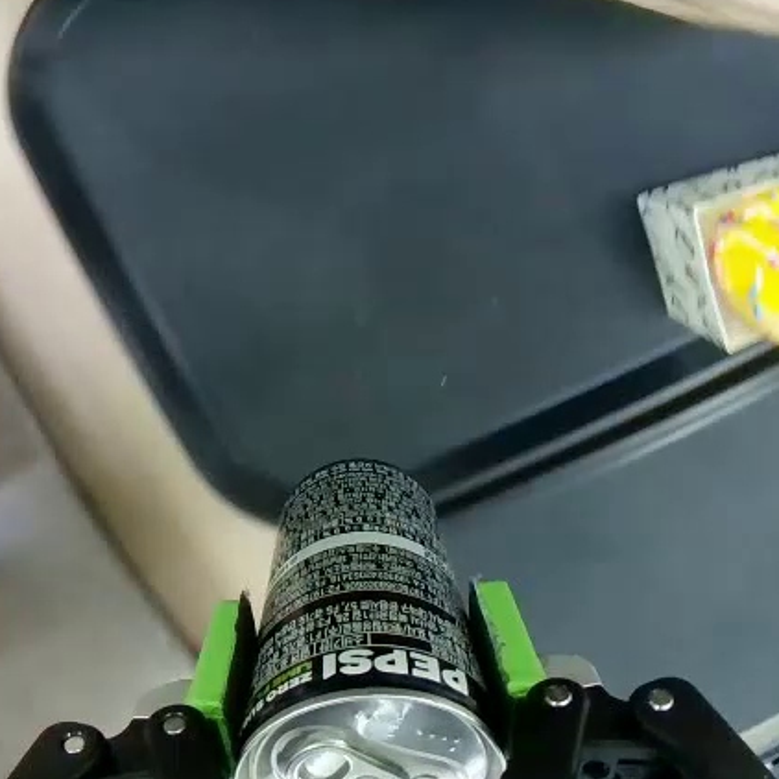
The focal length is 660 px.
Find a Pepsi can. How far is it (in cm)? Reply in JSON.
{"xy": [359, 611], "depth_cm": 11.8}
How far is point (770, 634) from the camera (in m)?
0.321
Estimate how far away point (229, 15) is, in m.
0.214
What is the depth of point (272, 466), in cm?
28.8
